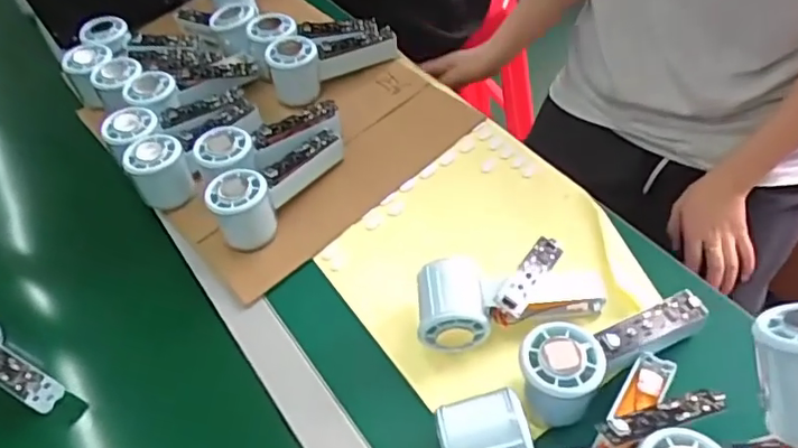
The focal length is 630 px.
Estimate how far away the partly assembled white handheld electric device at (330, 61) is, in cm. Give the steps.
Edges: (270, 79), (395, 37)
True size ~ 15.3 cm
Size in pixels = sqrt((395 - 270)**2 + (79 - 37)**2) = 132 px
Depth = focal length * true size / size in pixels = 630 * 15.3 / 132 = 73.0 cm
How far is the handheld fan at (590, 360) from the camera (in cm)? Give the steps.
Edges: (531, 416), (693, 293)
True size ~ 15.2 cm
Size in pixels = sqrt((693 - 531)**2 + (416 - 293)**2) = 203 px
Depth = focal length * true size / size in pixels = 630 * 15.2 / 203 = 47.2 cm
